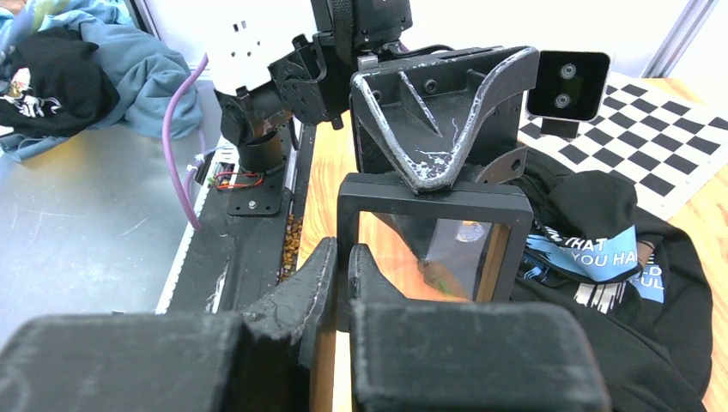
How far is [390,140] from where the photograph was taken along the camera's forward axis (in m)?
0.146

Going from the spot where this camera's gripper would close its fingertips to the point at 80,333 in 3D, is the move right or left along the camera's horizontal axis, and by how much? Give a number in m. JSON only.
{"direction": "left", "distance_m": 0.019}

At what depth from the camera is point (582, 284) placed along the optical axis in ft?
1.323

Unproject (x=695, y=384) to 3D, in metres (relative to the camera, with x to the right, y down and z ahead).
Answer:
(0.304, 0.163, 0.331)

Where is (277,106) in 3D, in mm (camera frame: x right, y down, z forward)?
(-100, -118, 449)

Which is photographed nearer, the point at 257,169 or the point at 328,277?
the point at 328,277

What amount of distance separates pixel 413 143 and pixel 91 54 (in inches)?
25.10

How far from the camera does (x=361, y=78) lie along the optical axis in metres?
0.176

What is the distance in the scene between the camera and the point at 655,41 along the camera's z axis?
2.398 ft

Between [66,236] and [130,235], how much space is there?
8.4 cm

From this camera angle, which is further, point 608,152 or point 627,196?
point 608,152

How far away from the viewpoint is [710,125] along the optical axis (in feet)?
2.032

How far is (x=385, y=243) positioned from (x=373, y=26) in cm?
16.2

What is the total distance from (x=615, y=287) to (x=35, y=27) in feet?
2.842

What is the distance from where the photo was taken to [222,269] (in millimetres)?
436

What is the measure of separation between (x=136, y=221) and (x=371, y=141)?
42.2 centimetres

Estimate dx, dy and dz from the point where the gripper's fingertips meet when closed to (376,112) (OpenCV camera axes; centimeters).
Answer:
(1.3, -5.7, 0.8)

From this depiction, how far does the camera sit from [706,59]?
2.205 feet

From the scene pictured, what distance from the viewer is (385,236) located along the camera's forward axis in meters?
0.146

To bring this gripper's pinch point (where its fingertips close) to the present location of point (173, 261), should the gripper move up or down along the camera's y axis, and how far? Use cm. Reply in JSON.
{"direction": "down", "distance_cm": 5.2}

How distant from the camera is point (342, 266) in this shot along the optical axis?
131mm

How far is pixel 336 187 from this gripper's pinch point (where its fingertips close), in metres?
0.384

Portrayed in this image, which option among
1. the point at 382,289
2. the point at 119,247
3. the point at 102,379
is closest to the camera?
the point at 102,379

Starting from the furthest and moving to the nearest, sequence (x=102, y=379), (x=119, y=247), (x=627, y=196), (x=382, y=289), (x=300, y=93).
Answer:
1. (x=119, y=247)
2. (x=627, y=196)
3. (x=300, y=93)
4. (x=382, y=289)
5. (x=102, y=379)

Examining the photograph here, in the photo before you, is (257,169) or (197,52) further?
(197,52)

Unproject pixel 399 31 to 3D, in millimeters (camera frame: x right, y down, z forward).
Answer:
(27, -117, 248)

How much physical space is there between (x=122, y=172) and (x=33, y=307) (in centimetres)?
21.8
